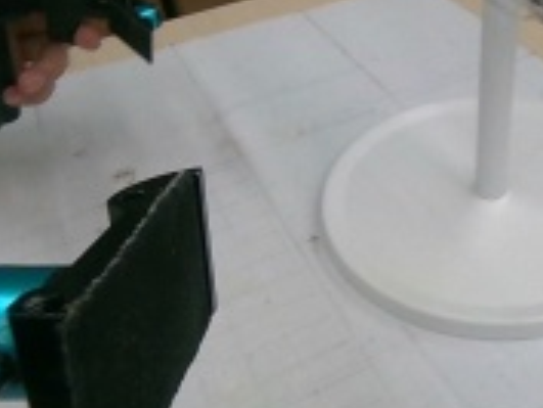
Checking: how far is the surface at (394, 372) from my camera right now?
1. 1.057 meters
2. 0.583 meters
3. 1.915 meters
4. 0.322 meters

4

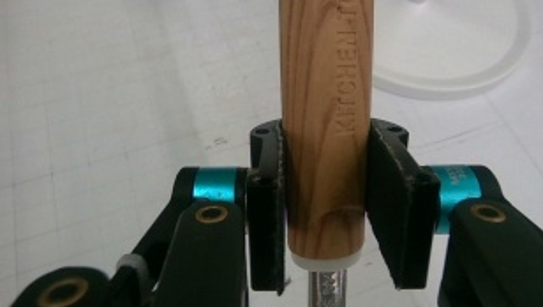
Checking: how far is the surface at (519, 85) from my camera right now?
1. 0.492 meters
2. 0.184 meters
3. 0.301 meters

3

